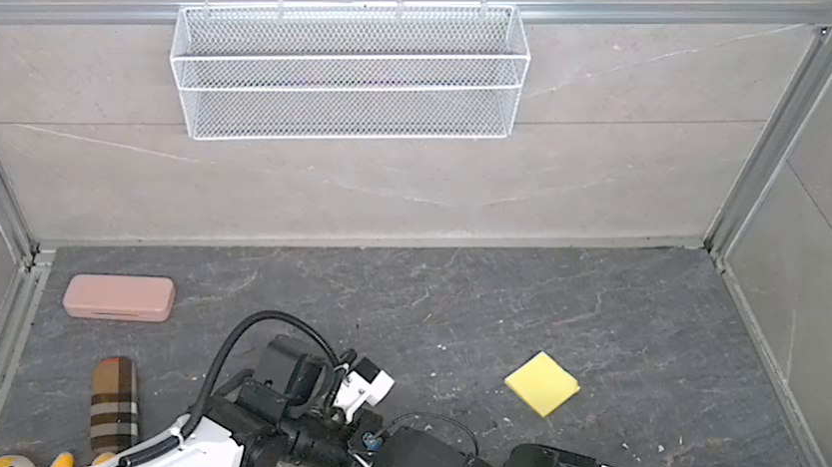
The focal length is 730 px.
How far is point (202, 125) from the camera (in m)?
0.976
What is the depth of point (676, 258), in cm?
123.0
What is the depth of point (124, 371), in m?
1.035
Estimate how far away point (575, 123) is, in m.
1.088
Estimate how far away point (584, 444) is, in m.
1.008
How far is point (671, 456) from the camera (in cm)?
98.5
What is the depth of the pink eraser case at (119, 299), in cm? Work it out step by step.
Edge pixels: (63, 299), (175, 299)
Physical size ≈ 17.8 cm
Apparent size = 175 - 63 = 112 px
Distance = focal length * physical size / apparent size = 730 * 17.8 / 112 = 116.0 cm
